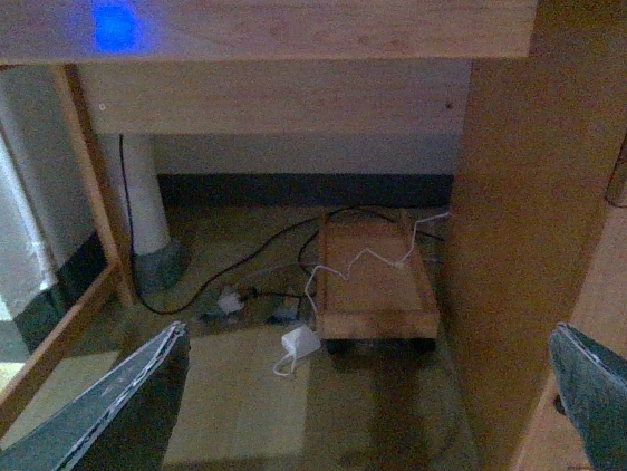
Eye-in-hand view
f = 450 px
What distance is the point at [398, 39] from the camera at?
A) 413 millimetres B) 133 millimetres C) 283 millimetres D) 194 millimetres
C) 283 millimetres
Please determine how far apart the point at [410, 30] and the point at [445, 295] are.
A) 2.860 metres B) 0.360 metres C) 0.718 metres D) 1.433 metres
C) 0.718 metres
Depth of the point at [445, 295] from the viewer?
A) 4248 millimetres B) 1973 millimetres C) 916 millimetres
C) 916 millimetres
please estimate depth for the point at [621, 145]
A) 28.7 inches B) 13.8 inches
B) 13.8 inches
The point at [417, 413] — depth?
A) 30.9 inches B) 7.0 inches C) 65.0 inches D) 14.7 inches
A) 30.9 inches
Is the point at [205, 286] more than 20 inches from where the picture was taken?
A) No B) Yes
B) Yes
